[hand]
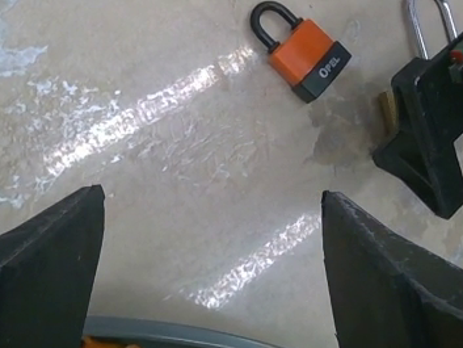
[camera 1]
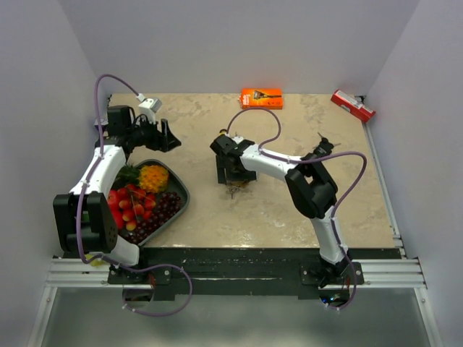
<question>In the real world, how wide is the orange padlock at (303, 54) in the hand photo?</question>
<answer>4 cm</answer>
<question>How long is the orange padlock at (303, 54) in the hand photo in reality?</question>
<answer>7 cm</answer>
